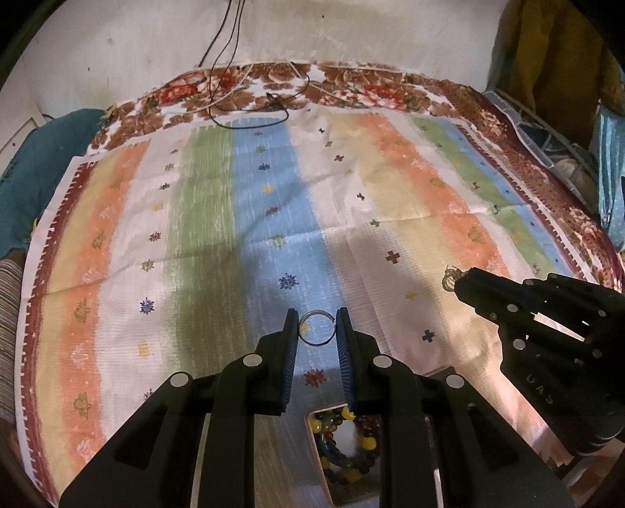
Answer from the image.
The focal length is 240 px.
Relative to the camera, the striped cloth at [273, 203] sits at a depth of 35.3 cm.
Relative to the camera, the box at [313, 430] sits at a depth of 18.7 cm.
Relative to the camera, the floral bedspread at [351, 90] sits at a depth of 62.8 cm.
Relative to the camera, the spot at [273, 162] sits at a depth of 41.1 cm.
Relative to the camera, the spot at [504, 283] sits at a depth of 11.8 cm.
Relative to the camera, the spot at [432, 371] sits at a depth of 22.8 cm.
